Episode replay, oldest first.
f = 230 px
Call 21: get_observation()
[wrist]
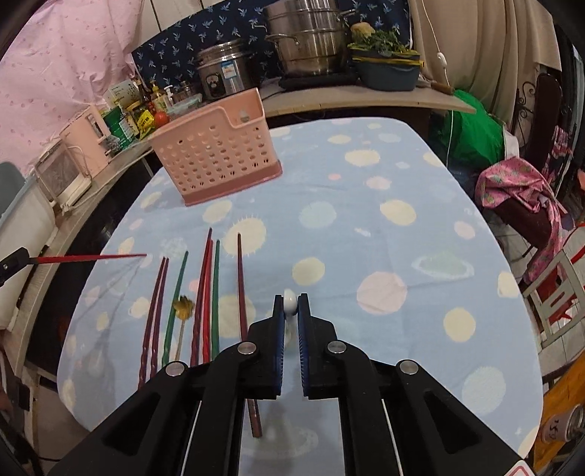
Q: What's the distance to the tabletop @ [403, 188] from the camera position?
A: 11.7 inches
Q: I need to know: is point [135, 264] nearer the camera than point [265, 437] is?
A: Nope
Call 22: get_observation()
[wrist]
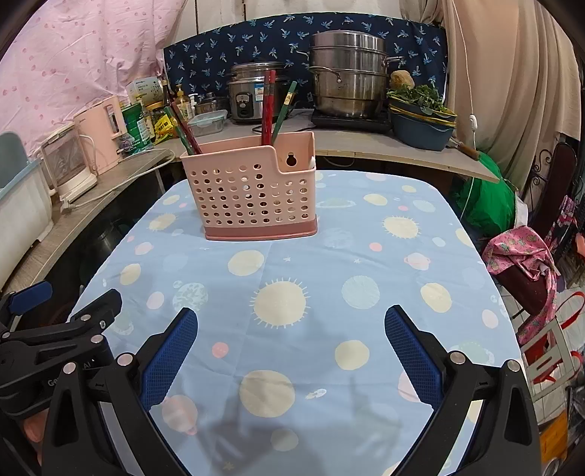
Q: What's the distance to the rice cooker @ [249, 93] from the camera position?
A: 29.3 inches
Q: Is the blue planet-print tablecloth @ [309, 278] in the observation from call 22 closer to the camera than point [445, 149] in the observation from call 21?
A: Yep
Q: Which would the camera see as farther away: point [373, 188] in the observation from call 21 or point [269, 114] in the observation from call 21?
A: Point [269, 114] in the observation from call 21
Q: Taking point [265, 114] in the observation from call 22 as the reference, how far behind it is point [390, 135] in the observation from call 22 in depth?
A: 17.0 inches
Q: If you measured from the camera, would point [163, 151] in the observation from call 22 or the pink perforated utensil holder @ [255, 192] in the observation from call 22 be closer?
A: The pink perforated utensil holder @ [255, 192] in the observation from call 22
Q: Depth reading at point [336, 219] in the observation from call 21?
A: 11.1 inches
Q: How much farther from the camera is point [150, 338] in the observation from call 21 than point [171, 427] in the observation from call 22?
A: 2.9 inches
